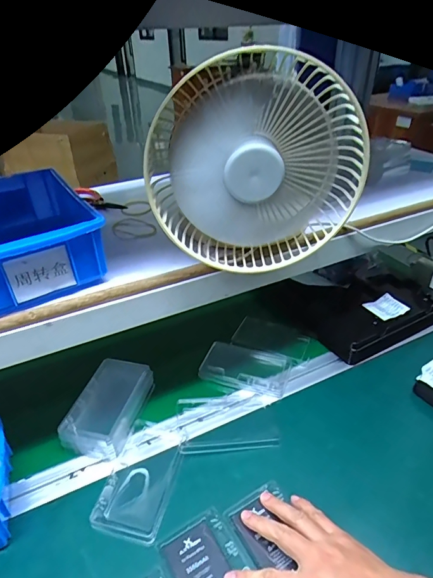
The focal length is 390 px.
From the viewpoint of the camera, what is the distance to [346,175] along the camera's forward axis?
370mm

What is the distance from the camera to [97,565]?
380 millimetres

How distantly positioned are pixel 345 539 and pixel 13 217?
51.5 cm

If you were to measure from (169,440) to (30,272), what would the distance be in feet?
0.92

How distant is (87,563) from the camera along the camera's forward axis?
14.98 inches

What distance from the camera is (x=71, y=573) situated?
373 millimetres

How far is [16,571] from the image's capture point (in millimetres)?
381

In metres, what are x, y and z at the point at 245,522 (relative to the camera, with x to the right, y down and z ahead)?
(0.030, 0.245, 0.404)

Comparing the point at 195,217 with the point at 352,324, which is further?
the point at 352,324

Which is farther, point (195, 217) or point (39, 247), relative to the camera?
point (195, 217)

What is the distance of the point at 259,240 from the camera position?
431mm

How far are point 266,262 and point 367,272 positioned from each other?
378 millimetres

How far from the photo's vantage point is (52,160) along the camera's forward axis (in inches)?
82.45

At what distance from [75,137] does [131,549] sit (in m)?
2.14

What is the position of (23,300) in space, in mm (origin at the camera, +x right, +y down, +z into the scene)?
(-176, 10, 350)

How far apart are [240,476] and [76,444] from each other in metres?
0.21

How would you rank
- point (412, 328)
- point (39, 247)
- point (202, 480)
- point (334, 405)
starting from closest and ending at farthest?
point (39, 247) < point (202, 480) < point (334, 405) < point (412, 328)

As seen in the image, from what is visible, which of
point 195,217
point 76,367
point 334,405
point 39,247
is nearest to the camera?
point 39,247

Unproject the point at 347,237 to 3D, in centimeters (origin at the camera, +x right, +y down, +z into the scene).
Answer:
(17.1, -6.6, 50.1)

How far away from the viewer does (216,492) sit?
1.433 feet

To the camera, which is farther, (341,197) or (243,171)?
(341,197)

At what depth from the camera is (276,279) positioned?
468mm

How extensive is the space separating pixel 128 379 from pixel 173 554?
8.97 inches
